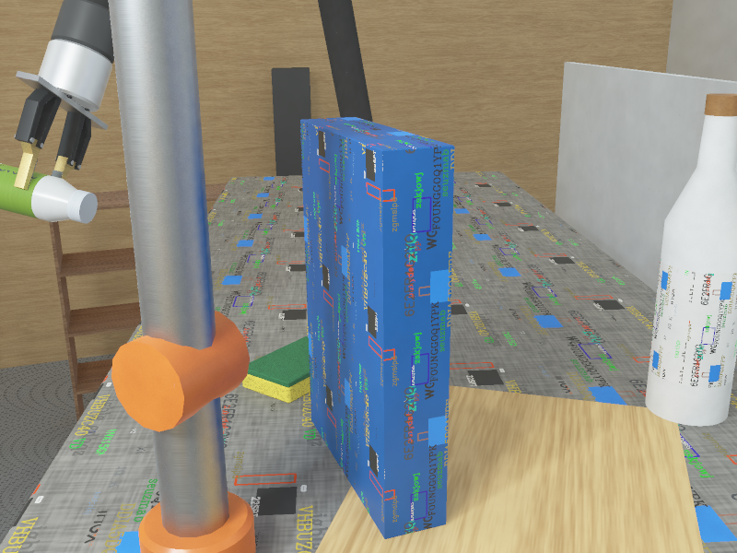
Q: Quick one: how much further out is pixel (453, 460) than the box at (380, 311)?
1) 29 cm 2) 15 cm
A: 2
Q: What's the distance to the bottle at (45, 197) from the camera position?
1) 46 cm 2) 72 cm 3) 19 cm 4) 30 cm
A: 2
Q: Has pixel (339, 180) got more than 23 cm of space between it and the camera?
1) Yes 2) No
A: 1
Q: Depth of pixel (127, 82) from the viewer?
1) 20 cm 2) 43 cm
A: 2
Q: Estimate the distance between the camera and pixel (175, 438).
1) 49 cm 2) 100 cm
A: 1
